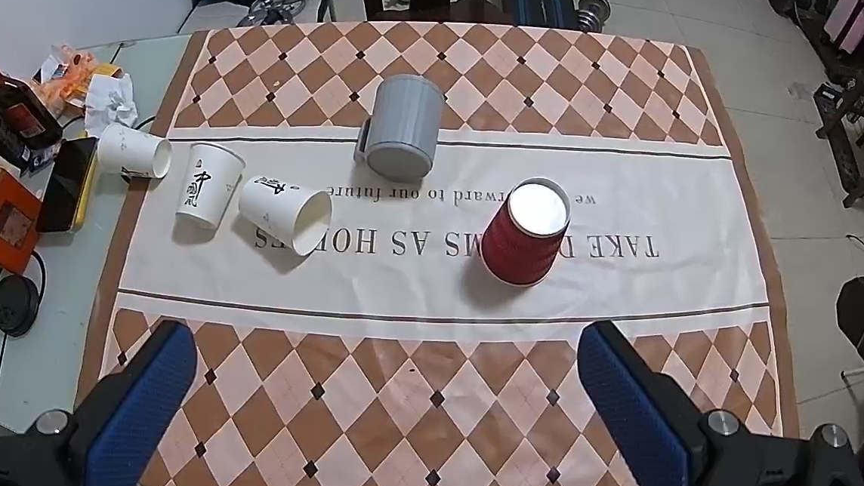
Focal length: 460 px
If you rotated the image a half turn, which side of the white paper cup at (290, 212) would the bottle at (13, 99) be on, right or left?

right

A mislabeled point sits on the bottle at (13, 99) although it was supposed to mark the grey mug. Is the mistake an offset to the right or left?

left

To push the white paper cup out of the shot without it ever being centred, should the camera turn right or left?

right

